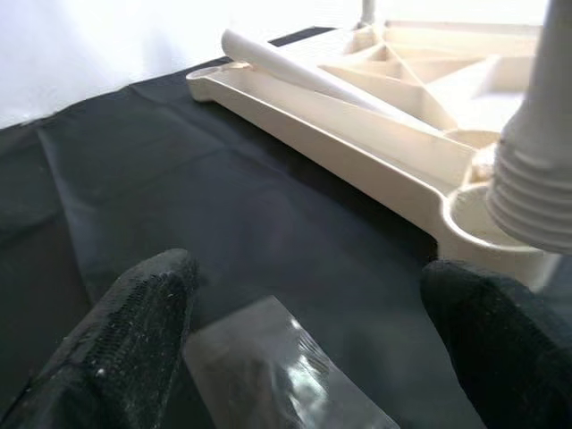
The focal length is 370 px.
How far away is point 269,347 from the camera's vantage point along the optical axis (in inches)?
6.98

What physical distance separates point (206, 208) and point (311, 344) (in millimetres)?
156

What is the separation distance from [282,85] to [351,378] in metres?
0.347

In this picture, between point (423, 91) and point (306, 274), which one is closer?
point (306, 274)

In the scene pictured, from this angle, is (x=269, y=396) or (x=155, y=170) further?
(x=155, y=170)

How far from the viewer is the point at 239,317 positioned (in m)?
0.194

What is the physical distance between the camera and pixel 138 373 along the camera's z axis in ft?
0.211

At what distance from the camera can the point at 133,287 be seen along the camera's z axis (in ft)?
0.235

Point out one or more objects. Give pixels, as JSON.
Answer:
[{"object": "clear plastic bag", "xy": [267, 374]}]

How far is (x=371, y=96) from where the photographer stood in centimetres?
32.5

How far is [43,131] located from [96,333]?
579mm

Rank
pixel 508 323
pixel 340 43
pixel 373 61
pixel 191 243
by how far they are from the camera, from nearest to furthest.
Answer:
pixel 508 323 < pixel 191 243 < pixel 373 61 < pixel 340 43

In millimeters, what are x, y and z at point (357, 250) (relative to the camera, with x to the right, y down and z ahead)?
(42, 23, 224)

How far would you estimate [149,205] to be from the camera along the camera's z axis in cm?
31.1

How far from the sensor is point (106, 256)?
0.857 feet

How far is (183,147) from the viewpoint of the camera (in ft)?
1.313

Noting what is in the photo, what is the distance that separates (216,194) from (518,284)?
10.22 inches

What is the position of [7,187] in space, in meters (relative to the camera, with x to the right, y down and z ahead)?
(-0.306, -0.029, 0.392)
